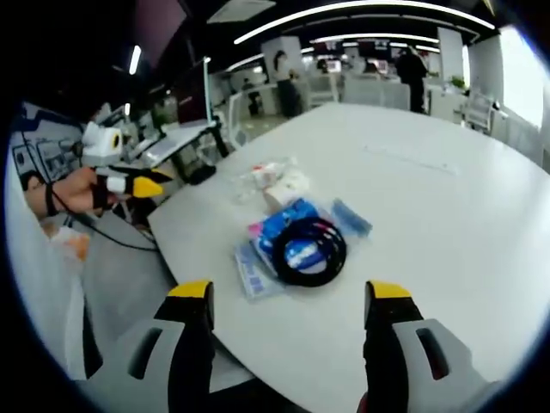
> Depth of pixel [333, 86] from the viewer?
234.2 cm.
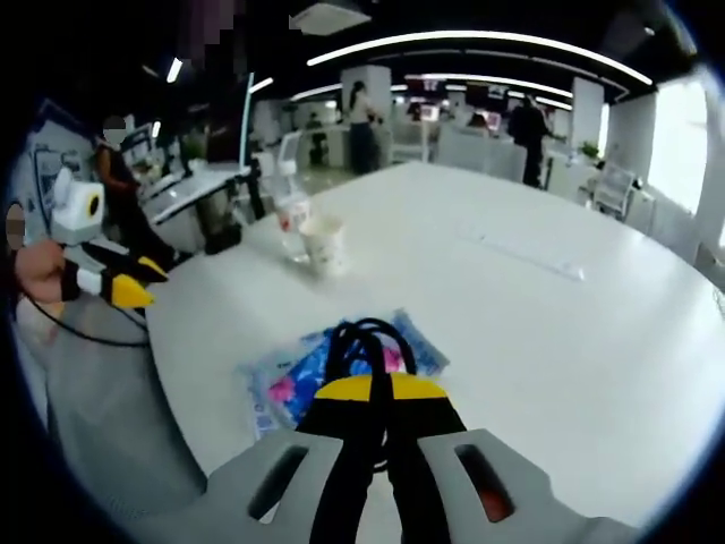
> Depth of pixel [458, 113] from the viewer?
274.0 cm.
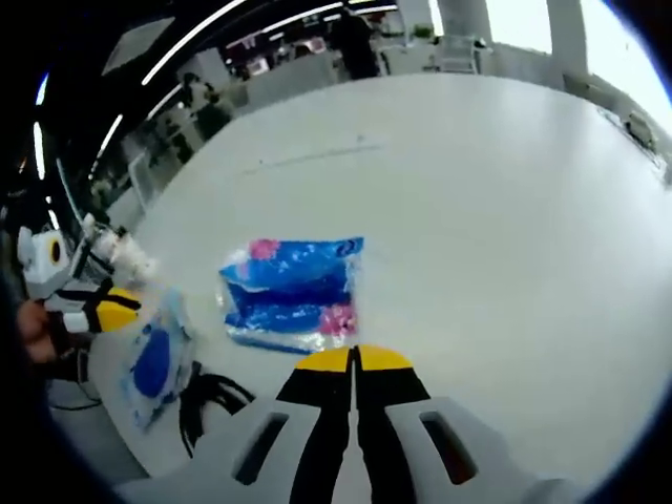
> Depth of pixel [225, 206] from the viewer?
33.2 cm.
